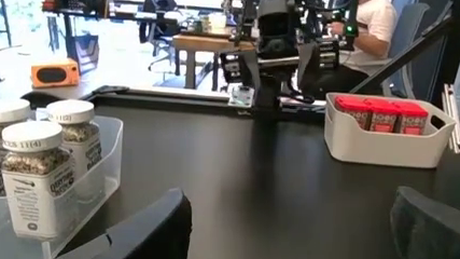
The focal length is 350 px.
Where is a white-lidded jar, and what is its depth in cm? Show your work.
Position in the image: (36, 164)
Edges: (28, 122), (50, 238)
Size in pixels = √((50 - 28)² + (238 - 122)²) = 118 px
True size ≈ 10.0 cm
Depth = focal length · true size / size in pixels = 350 · 10.0 / 118 = 29.7 cm
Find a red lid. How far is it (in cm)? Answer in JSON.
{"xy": [352, 104], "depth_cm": 53.2}
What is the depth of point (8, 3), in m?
2.866
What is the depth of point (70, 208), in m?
0.308
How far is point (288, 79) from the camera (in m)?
0.518
